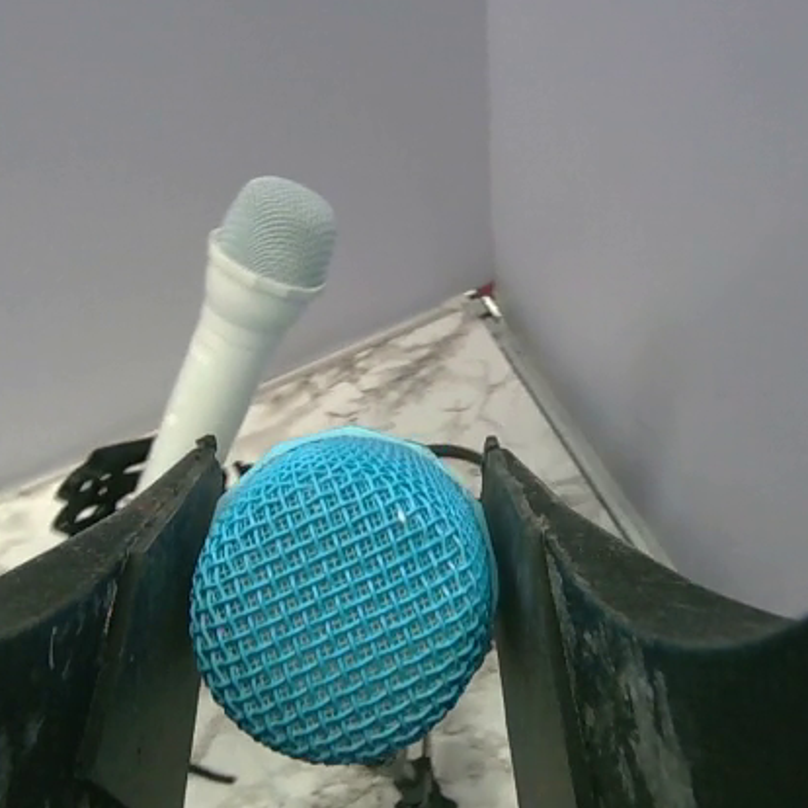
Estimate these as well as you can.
(1) If this were one lens of a stereo pair, which would show the larger disparity between left and right images: the mic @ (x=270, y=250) or the blue microphone?
Solution: the blue microphone
(2) Suppose a radar at the camera lens pinged once. Would the echo off the blue microphone arrive before the echo off the mic?
Solution: yes
(3) Does a leftward nudge carry the mic toward the centre or away from the centre of the image?
Solution: away from the centre
(4) Compared with the spot now at the image centre, does the mic slip out of the picture earlier or later when the camera turns left?
Solution: later
(5) Reading the photo as a north-up map, which of the mic or the blue microphone would you reach first when walking in from its northern edge?
Solution: the mic
